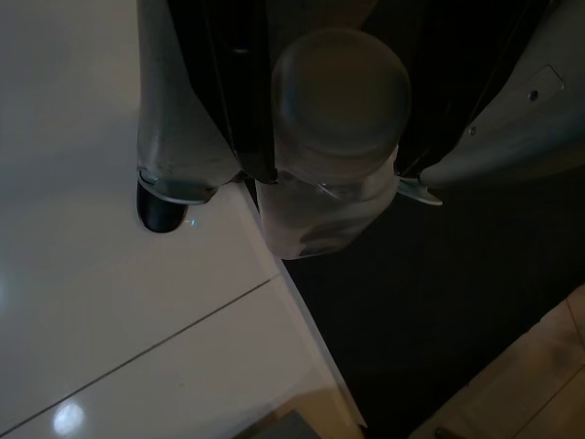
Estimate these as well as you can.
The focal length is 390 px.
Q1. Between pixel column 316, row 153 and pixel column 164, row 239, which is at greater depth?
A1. pixel column 164, row 239

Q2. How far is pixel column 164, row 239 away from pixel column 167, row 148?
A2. 38 cm

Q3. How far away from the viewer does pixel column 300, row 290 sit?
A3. 64 cm

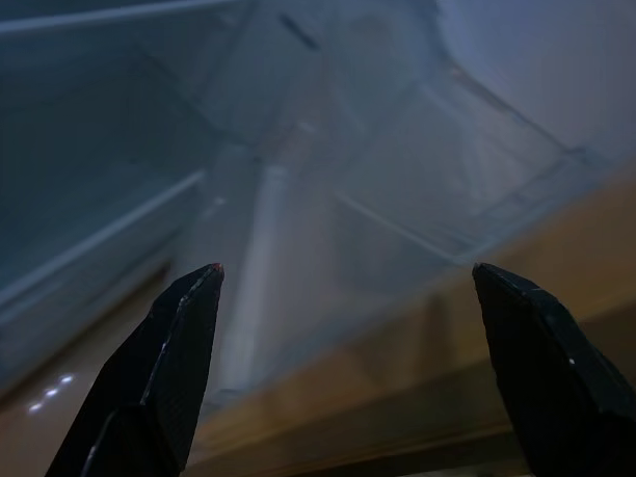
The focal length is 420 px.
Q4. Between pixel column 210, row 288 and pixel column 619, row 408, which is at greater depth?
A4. pixel column 210, row 288

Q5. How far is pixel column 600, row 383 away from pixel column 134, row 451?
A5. 8 cm

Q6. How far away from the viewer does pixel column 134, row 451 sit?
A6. 7 cm

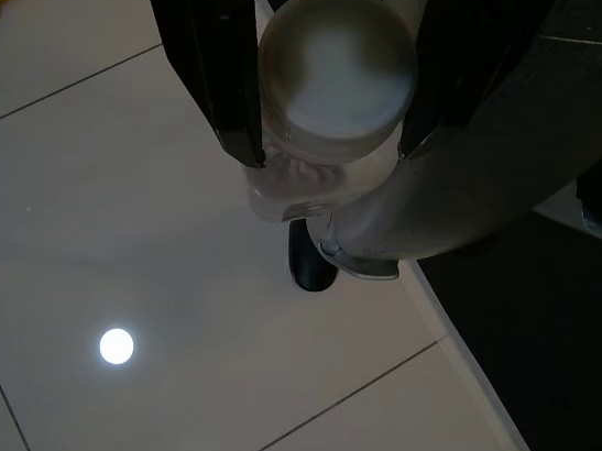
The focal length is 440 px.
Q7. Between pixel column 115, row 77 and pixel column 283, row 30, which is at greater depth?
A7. pixel column 115, row 77

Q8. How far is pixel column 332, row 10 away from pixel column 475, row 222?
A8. 13 cm

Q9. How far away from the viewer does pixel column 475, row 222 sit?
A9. 19 cm

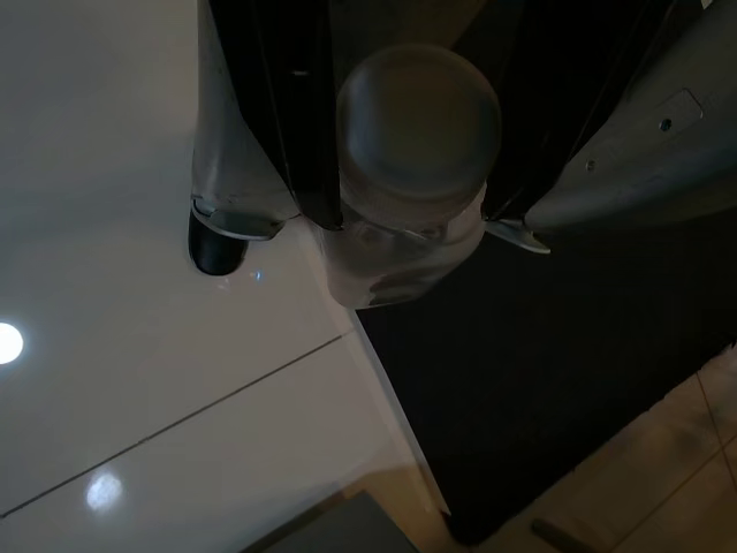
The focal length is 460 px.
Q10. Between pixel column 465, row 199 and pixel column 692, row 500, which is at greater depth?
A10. pixel column 692, row 500

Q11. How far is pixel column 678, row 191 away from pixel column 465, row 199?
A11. 18 cm

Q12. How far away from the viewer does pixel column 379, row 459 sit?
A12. 65 cm

